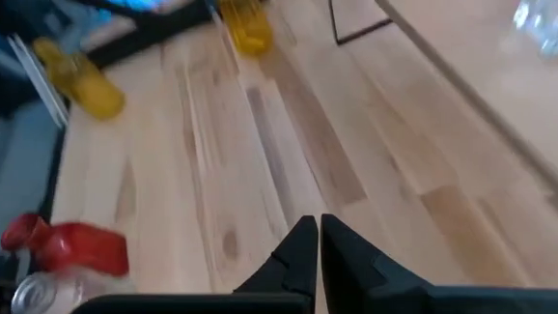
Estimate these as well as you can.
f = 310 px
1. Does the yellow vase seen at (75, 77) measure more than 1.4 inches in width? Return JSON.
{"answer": true}
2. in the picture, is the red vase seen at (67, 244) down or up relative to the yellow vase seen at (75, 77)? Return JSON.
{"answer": "down"}
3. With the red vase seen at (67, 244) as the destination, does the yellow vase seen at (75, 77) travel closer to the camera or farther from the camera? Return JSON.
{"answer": "closer"}
